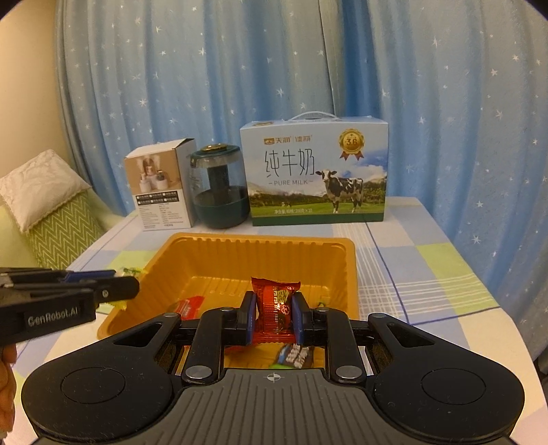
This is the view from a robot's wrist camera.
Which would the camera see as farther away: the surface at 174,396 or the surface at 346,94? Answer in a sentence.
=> The more distant is the surface at 346,94.
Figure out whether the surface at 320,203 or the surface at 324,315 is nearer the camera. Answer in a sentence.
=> That would be the surface at 324,315.
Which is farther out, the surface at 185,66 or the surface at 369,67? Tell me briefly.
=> Looks like the surface at 185,66.
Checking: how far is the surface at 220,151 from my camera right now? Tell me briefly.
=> Roughly 48.0 centimetres.
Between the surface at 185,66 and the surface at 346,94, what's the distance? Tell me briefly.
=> About 53.7 centimetres, straight-line.
